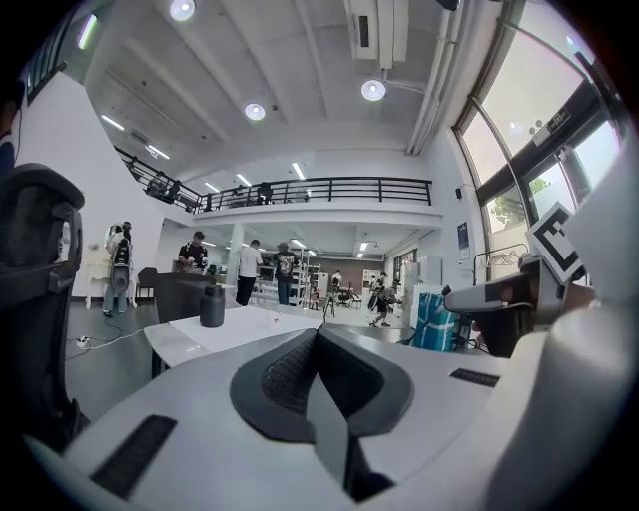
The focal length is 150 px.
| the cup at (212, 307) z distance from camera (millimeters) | 643 |
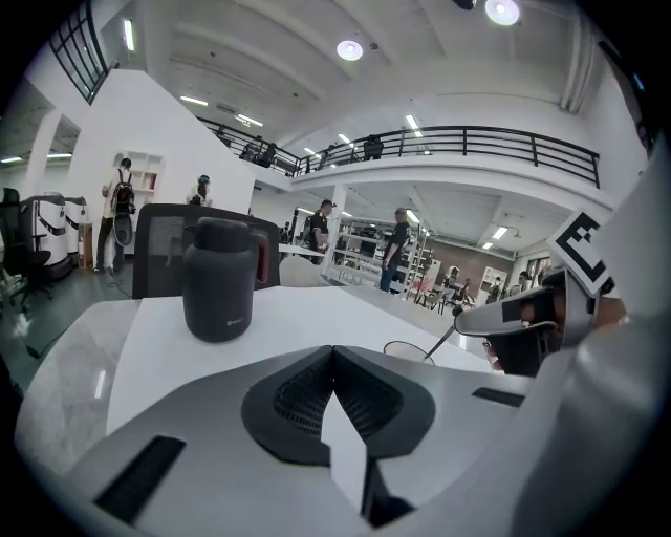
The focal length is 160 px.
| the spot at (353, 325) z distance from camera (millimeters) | 429 |
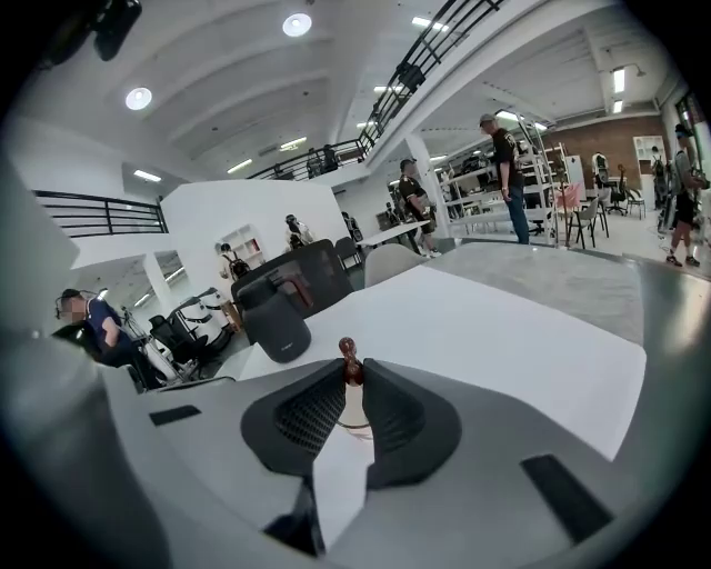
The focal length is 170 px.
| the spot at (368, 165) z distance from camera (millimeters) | 4553 |
